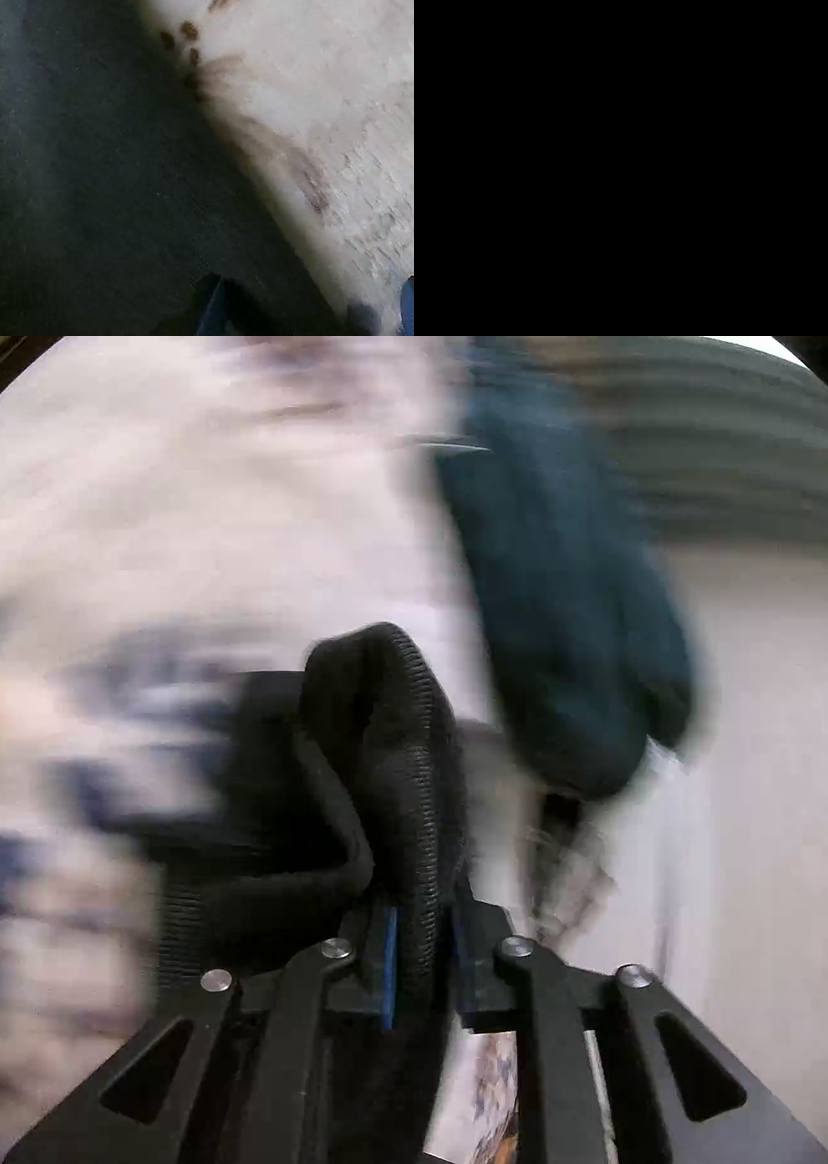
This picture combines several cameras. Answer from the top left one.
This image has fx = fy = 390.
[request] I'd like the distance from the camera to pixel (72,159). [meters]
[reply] 0.167
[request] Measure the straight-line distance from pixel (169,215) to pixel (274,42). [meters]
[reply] 0.073
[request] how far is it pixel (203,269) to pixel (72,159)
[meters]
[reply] 0.076
